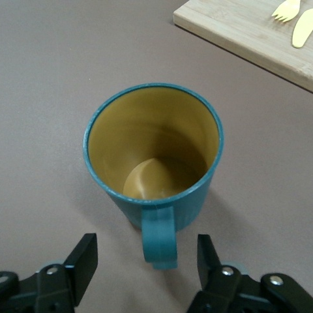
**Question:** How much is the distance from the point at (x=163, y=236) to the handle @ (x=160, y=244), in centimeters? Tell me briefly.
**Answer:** roughly 0.5 centimetres

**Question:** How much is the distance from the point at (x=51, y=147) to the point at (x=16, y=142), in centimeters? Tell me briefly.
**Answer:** roughly 4.2 centimetres

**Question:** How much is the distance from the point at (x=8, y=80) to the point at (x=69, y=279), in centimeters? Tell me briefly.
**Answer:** roughly 30.2 centimetres

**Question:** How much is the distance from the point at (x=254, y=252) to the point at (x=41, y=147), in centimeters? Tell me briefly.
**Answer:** roughly 23.1 centimetres

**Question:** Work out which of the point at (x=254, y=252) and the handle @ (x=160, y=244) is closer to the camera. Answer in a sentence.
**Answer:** It's the handle @ (x=160, y=244).

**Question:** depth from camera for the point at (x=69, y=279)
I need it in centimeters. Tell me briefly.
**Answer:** Depth: 11.8 centimetres.

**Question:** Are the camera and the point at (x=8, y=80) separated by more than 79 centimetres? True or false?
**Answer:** false

